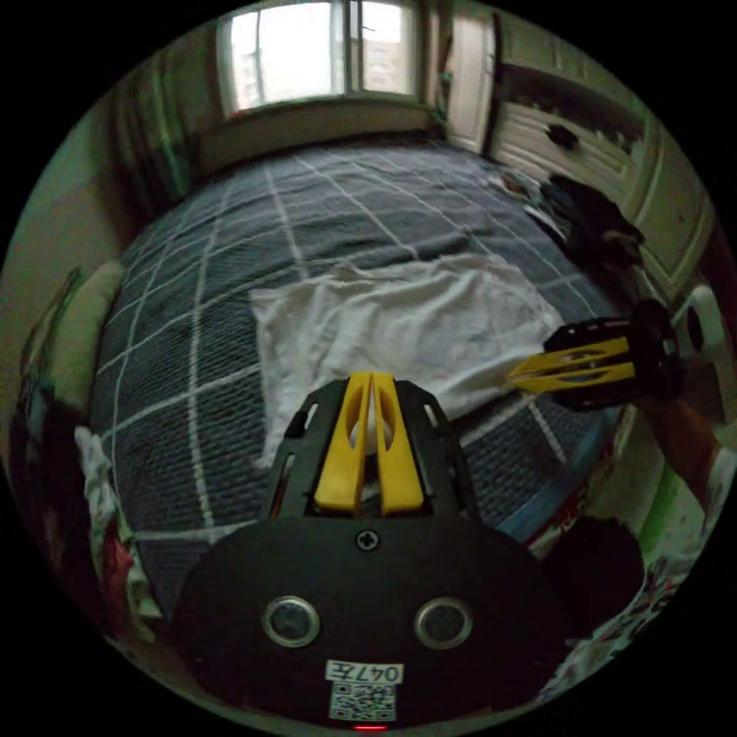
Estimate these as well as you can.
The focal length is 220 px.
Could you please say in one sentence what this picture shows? Two black grippers with yellow fingers are at a bed with a dark checked cover, where a crumpled white cloth is laid out in a room with a window and pale cabinets.
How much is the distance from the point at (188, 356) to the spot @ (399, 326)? A string stretched from the point at (188, 356) to the spot @ (399, 326) would measure 28.7 centimeters.
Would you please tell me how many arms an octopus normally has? Eight arms
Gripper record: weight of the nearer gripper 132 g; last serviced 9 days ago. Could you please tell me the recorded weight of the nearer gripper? 132 g
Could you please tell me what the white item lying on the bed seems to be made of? Soft fabric
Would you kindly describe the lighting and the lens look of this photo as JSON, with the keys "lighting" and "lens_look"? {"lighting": "dim room with a bright window", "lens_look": "circular fisheye with black corners"}
